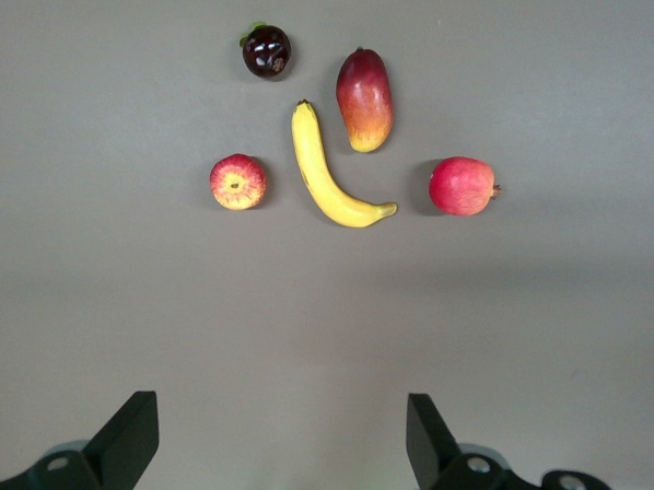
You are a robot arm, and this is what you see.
### Suppose a hand presses on the camera-view right side of the apple at [237, 176] and shoves it sideways; will the apple at [237, 176] go away from the gripper or toward the gripper?
away from the gripper

### Which arrow key, right or left, moves a cursor on this image from the apple at [237, 176] toward the banana at [347, 211]?
right

